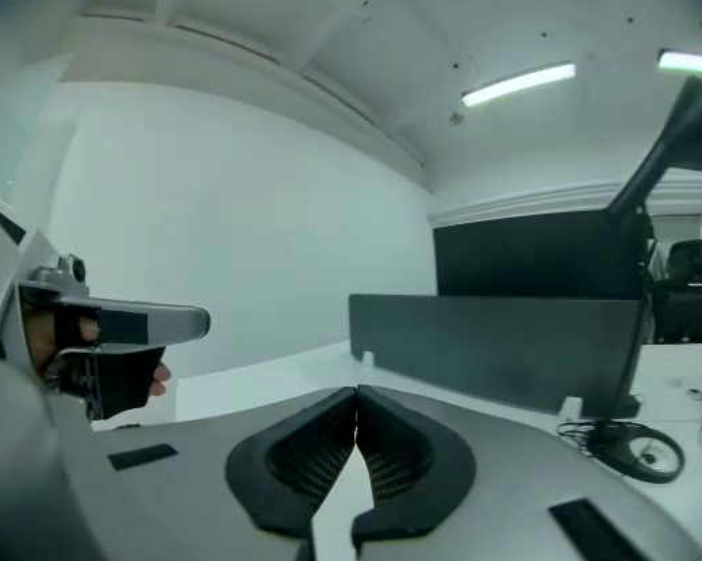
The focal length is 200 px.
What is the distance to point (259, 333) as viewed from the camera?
1349 millimetres

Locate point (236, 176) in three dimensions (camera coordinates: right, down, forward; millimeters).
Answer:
(-832, -753, 1284)

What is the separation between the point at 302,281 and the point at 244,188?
83.2cm

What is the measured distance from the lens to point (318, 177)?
5.827ft

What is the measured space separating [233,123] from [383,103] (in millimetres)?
2272

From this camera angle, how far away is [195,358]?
3.441ft

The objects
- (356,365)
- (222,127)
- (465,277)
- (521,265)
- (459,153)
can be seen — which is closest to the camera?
(521,265)

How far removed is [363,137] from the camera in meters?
2.48

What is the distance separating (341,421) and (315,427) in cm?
2.2

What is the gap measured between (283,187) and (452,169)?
307.2cm

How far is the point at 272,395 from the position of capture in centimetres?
50.1

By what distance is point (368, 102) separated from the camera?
2.43 m

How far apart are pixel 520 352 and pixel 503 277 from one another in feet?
0.78

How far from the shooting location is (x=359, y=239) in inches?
81.91

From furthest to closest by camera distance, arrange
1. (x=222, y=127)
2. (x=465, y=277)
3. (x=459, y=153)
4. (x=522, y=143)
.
(x=459, y=153) > (x=522, y=143) > (x=222, y=127) > (x=465, y=277)

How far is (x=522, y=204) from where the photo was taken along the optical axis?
2.26 meters

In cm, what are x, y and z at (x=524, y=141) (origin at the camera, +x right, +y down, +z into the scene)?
(256.8, -211.1, 213.8)

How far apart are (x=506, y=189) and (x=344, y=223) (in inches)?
102.18

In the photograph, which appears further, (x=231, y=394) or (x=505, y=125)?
(x=505, y=125)

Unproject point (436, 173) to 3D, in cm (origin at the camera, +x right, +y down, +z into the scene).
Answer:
(157.3, -200.0, 338.9)

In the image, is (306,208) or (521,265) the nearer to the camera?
(521,265)

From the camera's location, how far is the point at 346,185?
201.7 cm

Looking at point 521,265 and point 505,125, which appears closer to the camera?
point 521,265
